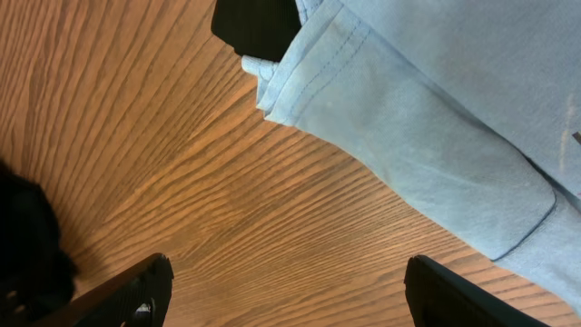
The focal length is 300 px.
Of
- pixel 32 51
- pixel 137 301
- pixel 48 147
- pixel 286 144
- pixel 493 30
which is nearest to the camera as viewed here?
pixel 137 301

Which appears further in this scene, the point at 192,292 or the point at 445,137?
the point at 192,292

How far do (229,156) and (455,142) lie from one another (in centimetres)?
13.9

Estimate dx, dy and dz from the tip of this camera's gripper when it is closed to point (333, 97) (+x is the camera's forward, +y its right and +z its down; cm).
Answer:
(4.3, 2.2, -6.5)

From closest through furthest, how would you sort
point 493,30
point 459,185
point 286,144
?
point 493,30
point 459,185
point 286,144

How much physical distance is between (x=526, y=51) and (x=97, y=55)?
242 millimetres

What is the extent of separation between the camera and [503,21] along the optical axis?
0.361 feet

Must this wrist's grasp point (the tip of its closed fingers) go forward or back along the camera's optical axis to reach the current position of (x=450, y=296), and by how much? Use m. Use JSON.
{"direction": "back", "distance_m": 0.025}

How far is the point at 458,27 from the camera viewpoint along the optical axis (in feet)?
0.37

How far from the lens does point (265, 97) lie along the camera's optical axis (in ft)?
0.49

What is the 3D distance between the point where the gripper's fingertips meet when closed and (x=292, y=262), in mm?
156

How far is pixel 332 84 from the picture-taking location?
0.437ft

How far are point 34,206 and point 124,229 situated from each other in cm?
11.6

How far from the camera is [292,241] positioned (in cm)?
23.0

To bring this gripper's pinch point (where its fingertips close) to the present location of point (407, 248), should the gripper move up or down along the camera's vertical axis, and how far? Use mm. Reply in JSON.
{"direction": "down", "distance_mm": 23}

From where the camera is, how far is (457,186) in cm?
13.9

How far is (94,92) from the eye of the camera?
0.717 feet

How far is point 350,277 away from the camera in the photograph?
229mm

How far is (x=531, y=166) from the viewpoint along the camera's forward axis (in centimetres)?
12.9

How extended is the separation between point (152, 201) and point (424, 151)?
0.749 ft

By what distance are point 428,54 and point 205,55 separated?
12.1cm

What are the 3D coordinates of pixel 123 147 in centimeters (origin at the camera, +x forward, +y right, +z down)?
(24.0, -13.5, -1.2)

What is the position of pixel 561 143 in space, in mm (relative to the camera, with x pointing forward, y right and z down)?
(123, 116, -8)

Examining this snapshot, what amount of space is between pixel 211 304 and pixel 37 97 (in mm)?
257

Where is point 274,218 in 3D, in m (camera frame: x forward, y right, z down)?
(0.224, -0.010, 0.043)

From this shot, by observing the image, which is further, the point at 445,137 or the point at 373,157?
the point at 373,157
